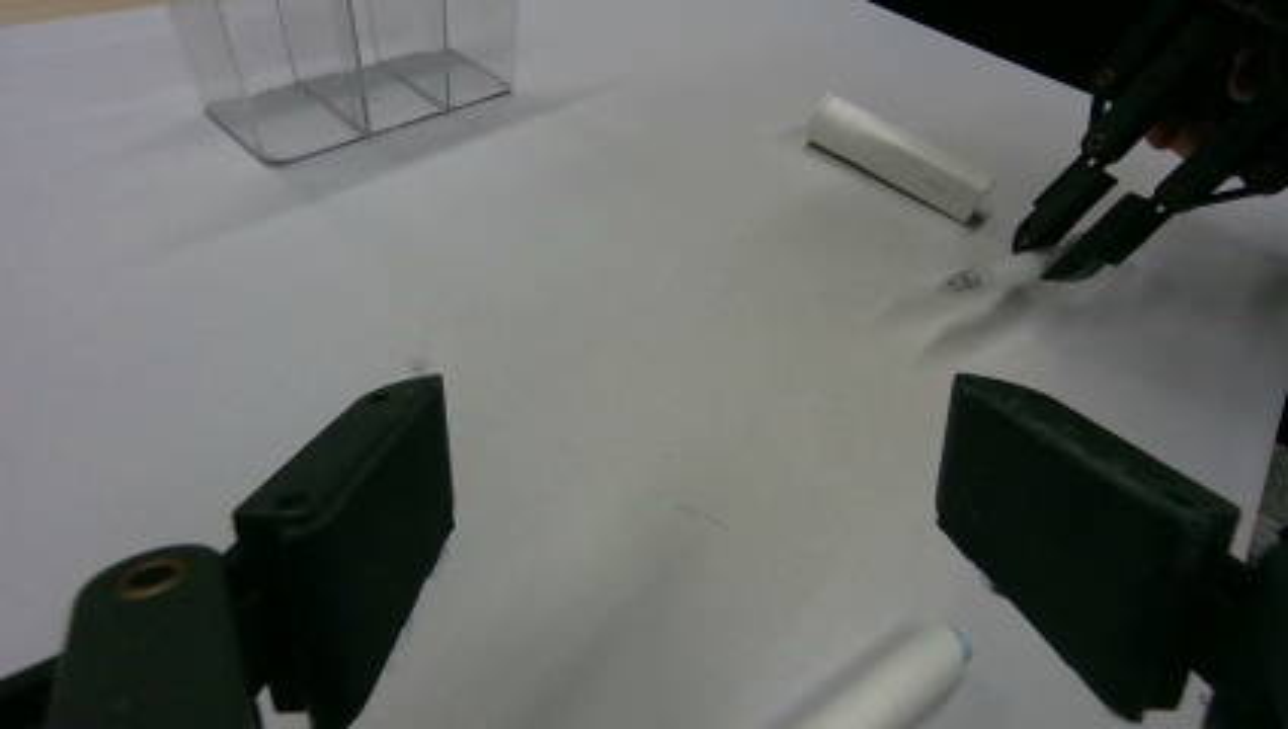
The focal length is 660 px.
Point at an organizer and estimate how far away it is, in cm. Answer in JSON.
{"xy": [320, 71], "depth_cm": 24.7}
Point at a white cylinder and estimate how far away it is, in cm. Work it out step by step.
Location: (900, 159)
Opposite edges: (815, 114), (979, 199)
Span in the image = sqrt((979 - 815)^2 + (199 - 114)^2) = 185 px
Physical span: about 8.7 cm
Distance = focal length * physical span / span in the image = 660 * 8.7 / 185 = 31.0 cm
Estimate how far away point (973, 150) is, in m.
0.36
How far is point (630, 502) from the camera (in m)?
0.18
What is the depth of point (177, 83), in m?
0.29
